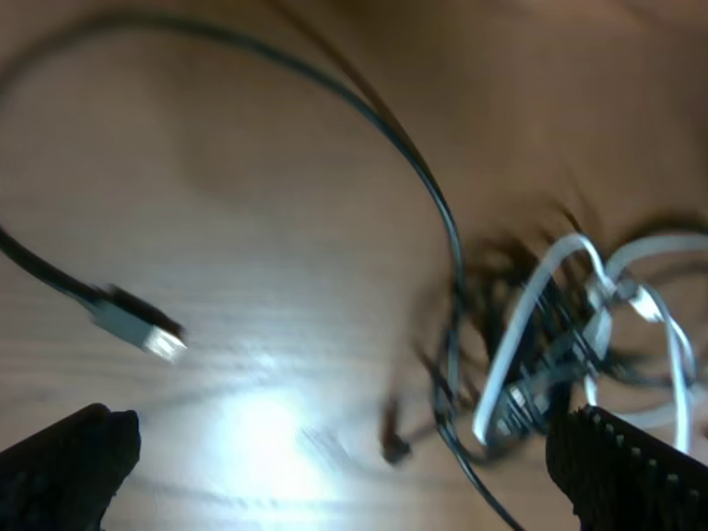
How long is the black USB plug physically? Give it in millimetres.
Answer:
43 millimeters or so.
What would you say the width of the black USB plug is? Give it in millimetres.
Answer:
19 millimeters wide.
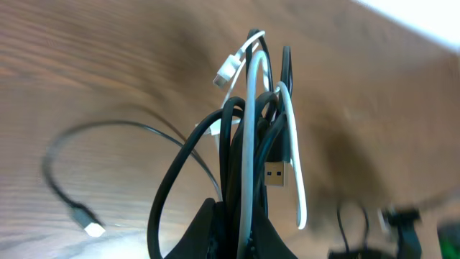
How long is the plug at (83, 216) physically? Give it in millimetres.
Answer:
48 millimeters or so.
